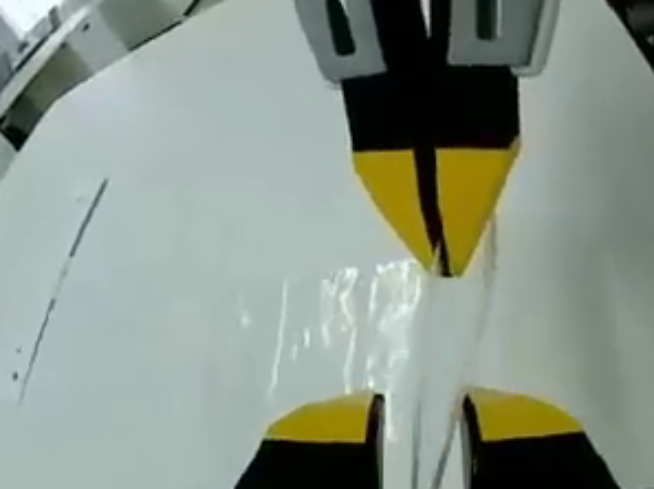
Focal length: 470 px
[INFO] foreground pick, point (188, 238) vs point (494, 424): Point (494, 424)
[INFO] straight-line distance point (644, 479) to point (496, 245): 143 mm
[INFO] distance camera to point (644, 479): 139 mm
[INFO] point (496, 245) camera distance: 236 mm
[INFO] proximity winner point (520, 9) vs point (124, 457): Point (520, 9)
